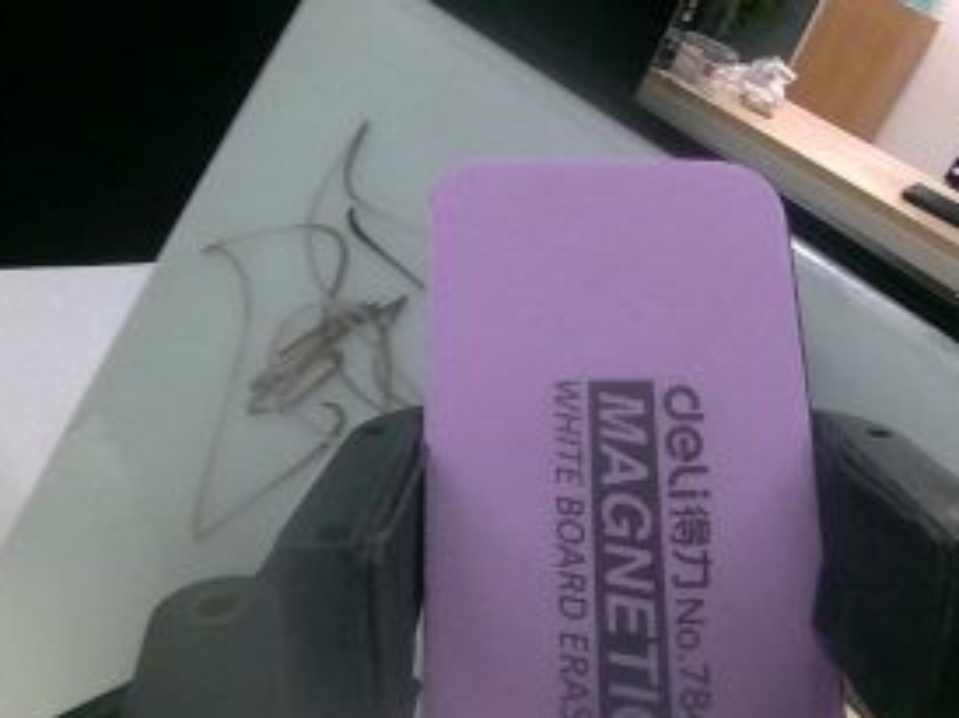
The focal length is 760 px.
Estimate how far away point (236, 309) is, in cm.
21.3
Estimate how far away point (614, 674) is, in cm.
7.9
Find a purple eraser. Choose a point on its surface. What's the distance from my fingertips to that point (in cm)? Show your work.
Where the fingertips would meet: pixel (607, 478), depth ≈ 11.2 cm
Purple eraser: pixel (635, 698), depth ≈ 7.8 cm
Forward = object depth - fingertip depth = 7.8 - 11.2 = -3.4 cm
Right of the fingertips ≈ 0.0 cm
Down from the fingertips ≈ 2.0 cm
Total distance = √(forward² + right² + down²) = √((-3.4)² + 0.0² + 2.0²) = 3.9 cm
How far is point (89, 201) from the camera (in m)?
0.968
